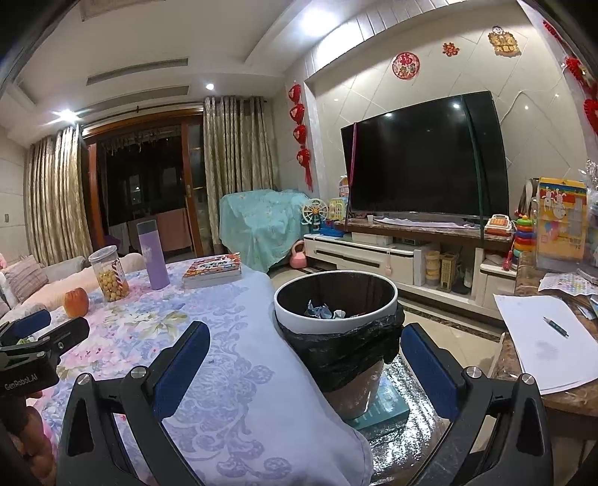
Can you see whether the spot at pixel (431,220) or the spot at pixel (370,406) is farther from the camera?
spot at pixel (431,220)

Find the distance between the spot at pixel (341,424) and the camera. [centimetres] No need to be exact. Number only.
18

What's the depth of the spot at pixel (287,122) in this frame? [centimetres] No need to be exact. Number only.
258

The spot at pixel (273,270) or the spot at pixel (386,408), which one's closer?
spot at pixel (386,408)

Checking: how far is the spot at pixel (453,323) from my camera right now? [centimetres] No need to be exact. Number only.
97

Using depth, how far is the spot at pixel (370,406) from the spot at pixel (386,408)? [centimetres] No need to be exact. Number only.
3

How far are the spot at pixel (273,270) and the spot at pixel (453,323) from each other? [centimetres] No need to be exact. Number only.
170

